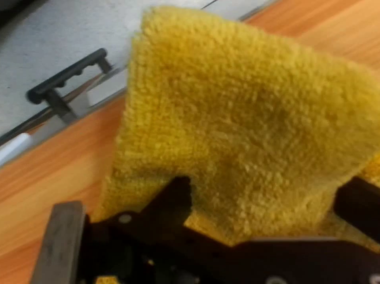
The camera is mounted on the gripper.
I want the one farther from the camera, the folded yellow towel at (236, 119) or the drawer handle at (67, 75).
The drawer handle sits farther back.

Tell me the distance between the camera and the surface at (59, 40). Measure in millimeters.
It's about 742 millimeters away.

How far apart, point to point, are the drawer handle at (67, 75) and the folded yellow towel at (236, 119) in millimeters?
313 millimeters

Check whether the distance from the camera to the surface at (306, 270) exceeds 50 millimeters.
Yes.

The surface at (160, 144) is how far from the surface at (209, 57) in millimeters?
It's about 42 millimeters.

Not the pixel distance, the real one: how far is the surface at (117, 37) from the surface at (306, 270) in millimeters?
Looks like 749 millimeters.

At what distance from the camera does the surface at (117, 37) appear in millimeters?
The camera is 731 millimeters from the surface at (117, 37).

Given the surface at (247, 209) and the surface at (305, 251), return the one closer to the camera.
It looks like the surface at (305, 251) is nearer.

